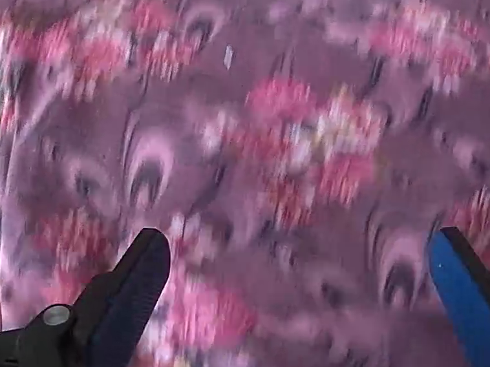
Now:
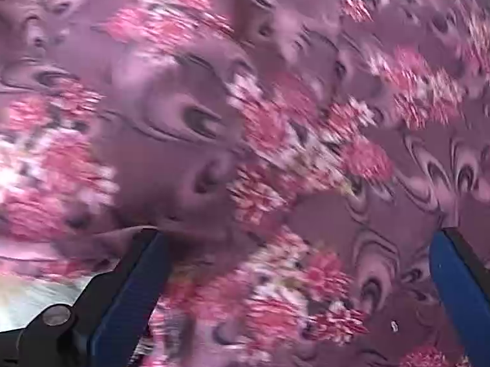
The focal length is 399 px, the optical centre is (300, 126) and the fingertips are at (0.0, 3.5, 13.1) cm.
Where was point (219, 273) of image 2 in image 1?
[54, 24]
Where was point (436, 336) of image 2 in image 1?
[290, 63]
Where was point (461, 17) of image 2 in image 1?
out of view
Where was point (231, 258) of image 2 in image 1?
[66, 13]
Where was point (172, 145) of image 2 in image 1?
out of view
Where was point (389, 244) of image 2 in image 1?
out of view
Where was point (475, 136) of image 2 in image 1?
out of view
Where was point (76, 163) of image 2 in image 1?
out of view
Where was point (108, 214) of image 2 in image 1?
out of view
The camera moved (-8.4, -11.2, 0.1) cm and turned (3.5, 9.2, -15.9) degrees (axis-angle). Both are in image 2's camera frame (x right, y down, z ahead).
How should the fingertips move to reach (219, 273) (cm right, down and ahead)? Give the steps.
Same point in image 1: (54, 24)
Lens distortion: too large to triangulate
Depth ≈ 12.5 cm
Right of the camera ≈ -2.7 cm
Down from the camera ≈ 4.9 cm
From the fingertips = (right, down, depth) - fingertips = (-2.7, 4.9, 12.5) - (0.0, 3.5, 13.1) = (-2.7, 1.4, -0.6) cm
Is that point where the fingertips would close? maybe
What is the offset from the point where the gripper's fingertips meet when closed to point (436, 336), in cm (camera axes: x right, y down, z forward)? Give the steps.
Same point in image 1: (290, 63)
Lens distortion: too large to triangulate
Depth ≈ 15.5 cm
Right of the camera ≈ 6.2 cm
Down from the camera ≈ 9.5 cm
From the fingertips = (right, down, depth) - fingertips = (6.2, 9.5, 15.5) - (0.0, 3.5, 13.1) = (6.2, 6.0, 2.4) cm
Is that point where the fingertips would close? no
